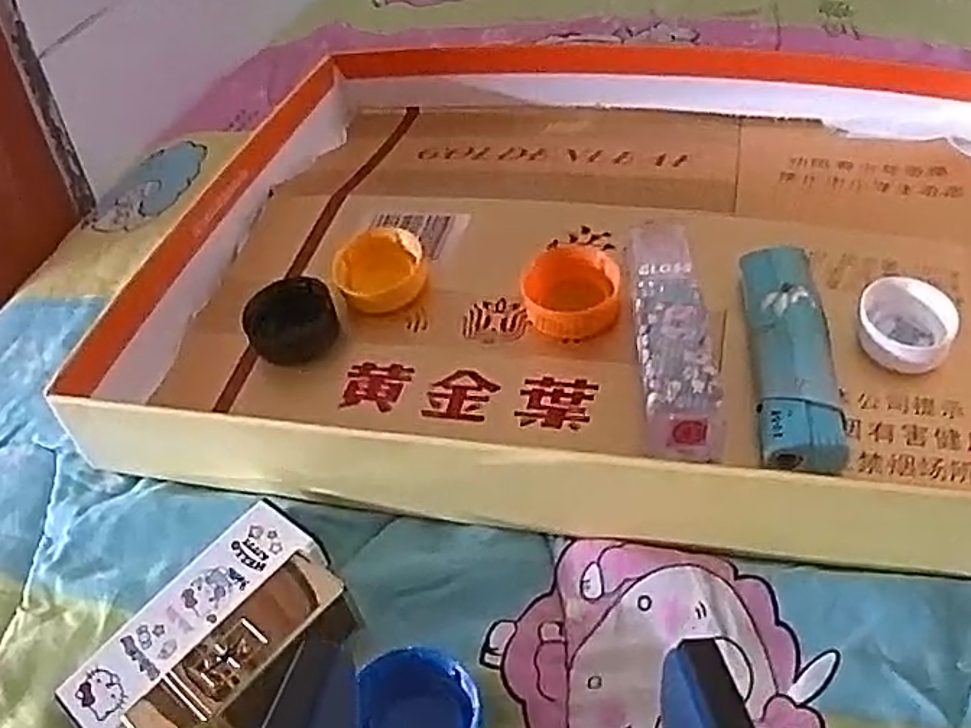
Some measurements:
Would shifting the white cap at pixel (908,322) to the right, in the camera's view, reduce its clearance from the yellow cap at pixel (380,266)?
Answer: No.
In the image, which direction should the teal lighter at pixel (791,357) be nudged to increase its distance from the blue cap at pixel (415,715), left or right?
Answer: Right.
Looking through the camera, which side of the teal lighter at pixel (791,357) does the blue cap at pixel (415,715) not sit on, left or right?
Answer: Right.
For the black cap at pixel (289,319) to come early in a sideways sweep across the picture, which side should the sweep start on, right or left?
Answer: Left.
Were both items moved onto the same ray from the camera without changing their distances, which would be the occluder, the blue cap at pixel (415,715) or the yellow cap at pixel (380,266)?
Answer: The blue cap.
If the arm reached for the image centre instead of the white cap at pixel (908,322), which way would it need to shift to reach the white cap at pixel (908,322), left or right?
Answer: Right.
